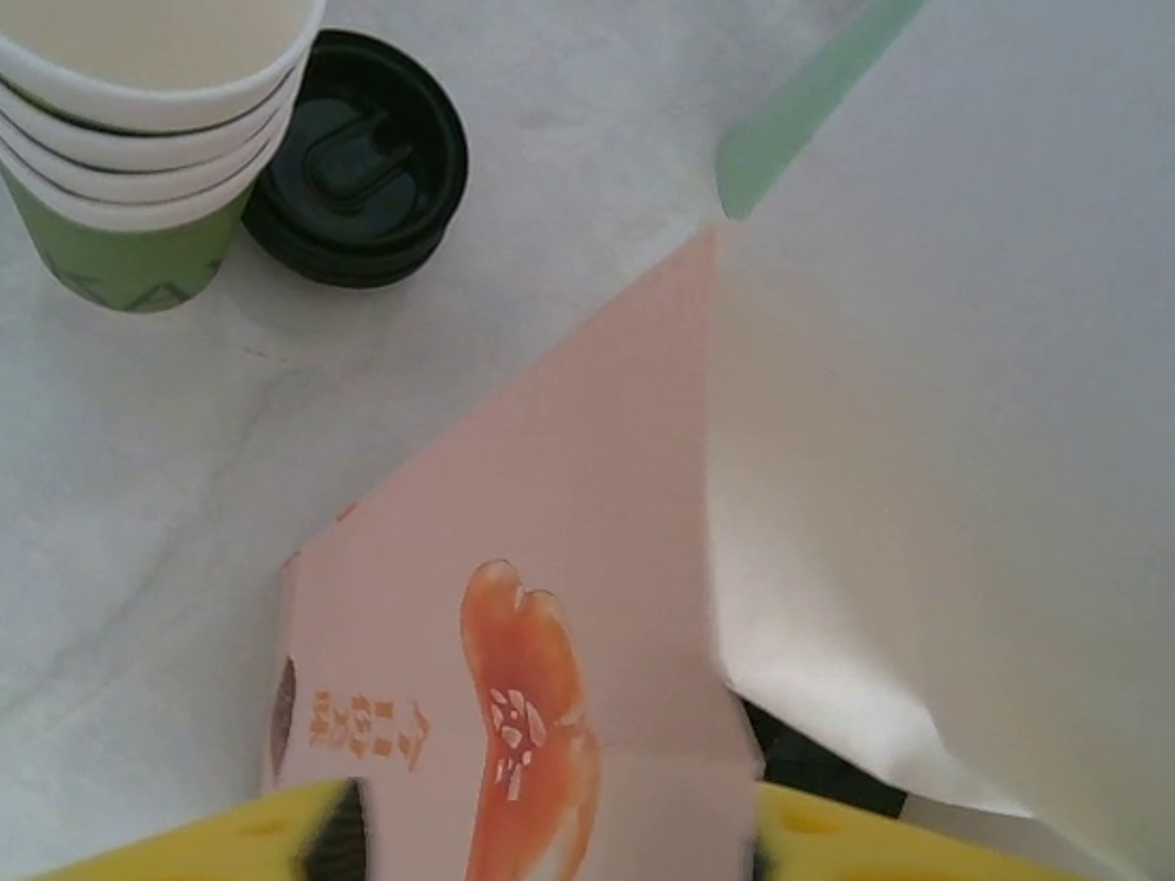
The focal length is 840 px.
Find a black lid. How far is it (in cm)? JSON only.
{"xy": [354, 201], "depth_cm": 33.0}
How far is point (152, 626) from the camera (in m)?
0.300
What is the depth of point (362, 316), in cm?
35.6
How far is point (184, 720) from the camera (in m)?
0.299
